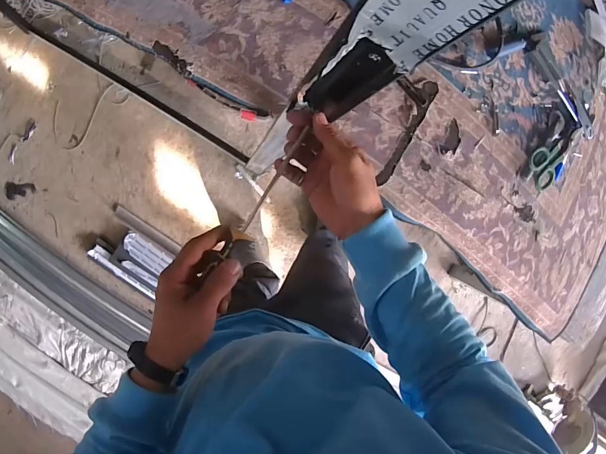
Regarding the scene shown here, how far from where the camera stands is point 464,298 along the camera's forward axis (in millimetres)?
1554

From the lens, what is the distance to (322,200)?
431 mm

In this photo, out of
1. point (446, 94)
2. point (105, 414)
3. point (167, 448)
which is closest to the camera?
point (105, 414)

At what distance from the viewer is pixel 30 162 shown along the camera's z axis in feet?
3.796

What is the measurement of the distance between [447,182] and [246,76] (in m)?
0.378

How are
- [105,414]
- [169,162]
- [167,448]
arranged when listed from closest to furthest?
[105,414]
[167,448]
[169,162]

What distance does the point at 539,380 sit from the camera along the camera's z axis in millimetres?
1687

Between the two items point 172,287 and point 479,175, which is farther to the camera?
point 479,175

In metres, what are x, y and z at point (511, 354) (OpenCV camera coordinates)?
(1.052, 0.628, 1.615)

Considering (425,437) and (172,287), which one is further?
(172,287)

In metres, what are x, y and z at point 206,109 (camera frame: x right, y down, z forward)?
(-0.329, -0.410, 1.245)

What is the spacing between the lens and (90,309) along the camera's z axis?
4.127ft

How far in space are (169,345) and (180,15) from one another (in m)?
0.495

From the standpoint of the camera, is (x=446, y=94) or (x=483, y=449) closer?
(x=483, y=449)

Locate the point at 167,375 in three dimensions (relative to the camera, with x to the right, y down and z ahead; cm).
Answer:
(-13.6, 15.2, 34.9)

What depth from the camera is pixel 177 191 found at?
1280mm

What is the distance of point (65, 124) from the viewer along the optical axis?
117.4 cm

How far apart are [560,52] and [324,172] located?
0.696 meters

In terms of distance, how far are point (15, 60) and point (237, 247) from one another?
4.690ft

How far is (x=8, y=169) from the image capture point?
3.713ft

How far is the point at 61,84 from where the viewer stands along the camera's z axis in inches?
44.80

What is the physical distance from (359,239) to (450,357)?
166 millimetres

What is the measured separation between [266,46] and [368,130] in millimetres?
210
